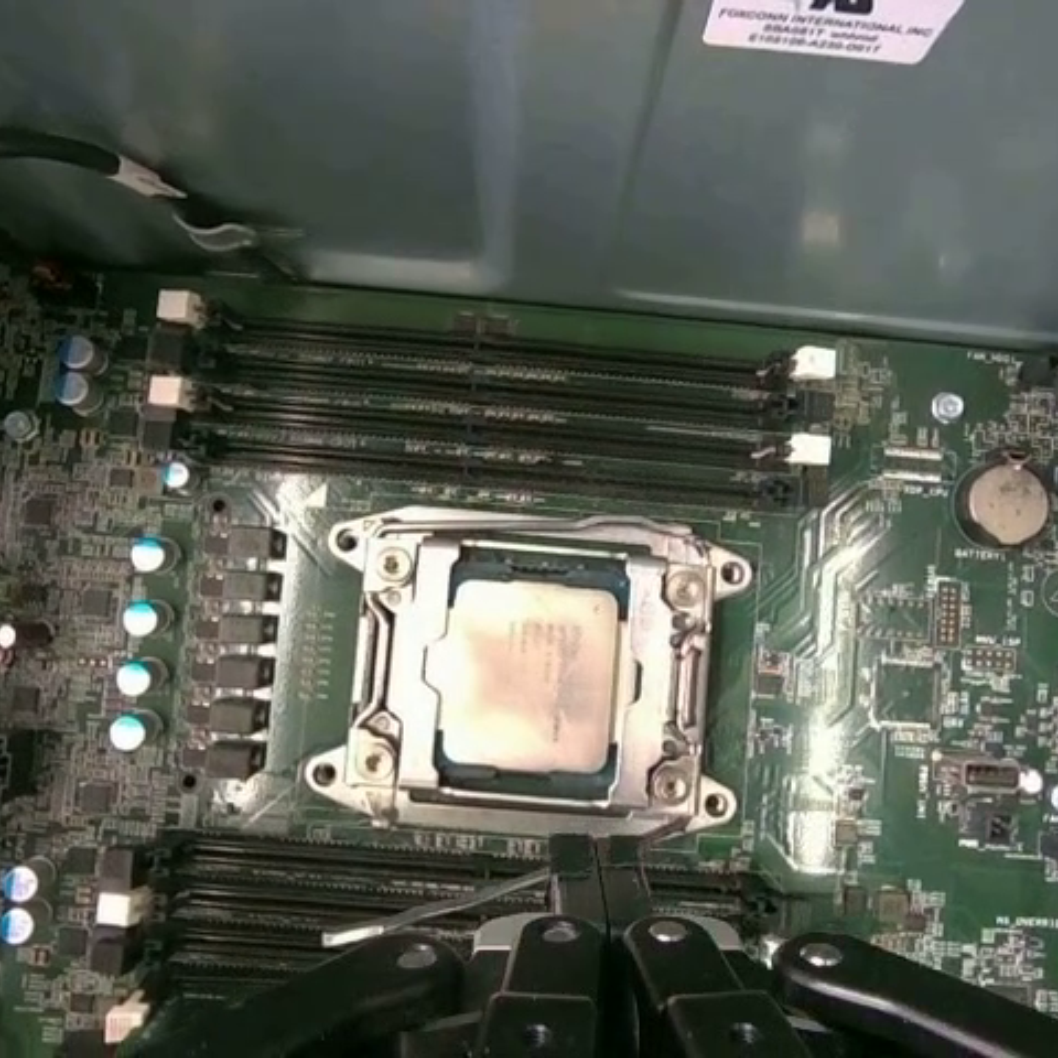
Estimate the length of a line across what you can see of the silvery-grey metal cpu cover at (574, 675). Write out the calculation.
Actual size: about 8.3 cm
Edge pixels: (357, 661), (706, 685)
Size in the image = sqrt((706 - 357)^2 + (685 - 661)^2) = 350 px
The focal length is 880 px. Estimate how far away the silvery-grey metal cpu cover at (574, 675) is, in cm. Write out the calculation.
Distance = focal length * actual size / size in the image = 880 * 8.3 / 350 = 20.9 cm
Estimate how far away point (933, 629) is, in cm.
21.5
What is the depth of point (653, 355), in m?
0.215
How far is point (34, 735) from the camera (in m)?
0.206
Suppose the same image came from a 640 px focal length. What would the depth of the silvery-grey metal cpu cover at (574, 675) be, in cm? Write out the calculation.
Distance = focal length * actual size / size in the image = 640 * 8.3 / 350 = 15.2 cm
